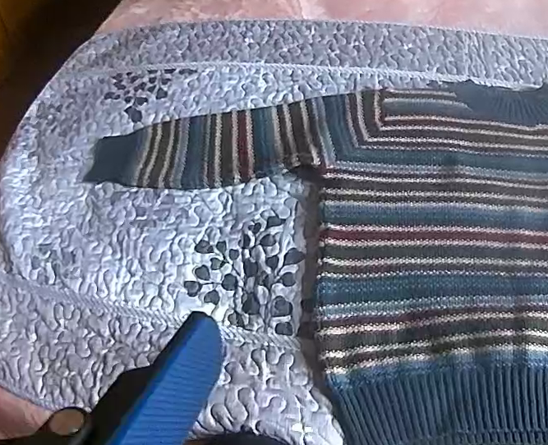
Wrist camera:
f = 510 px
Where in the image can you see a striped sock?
no striped sock in this image
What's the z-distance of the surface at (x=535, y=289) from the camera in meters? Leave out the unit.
0.554
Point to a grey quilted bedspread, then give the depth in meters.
(x=111, y=268), 0.688 metres
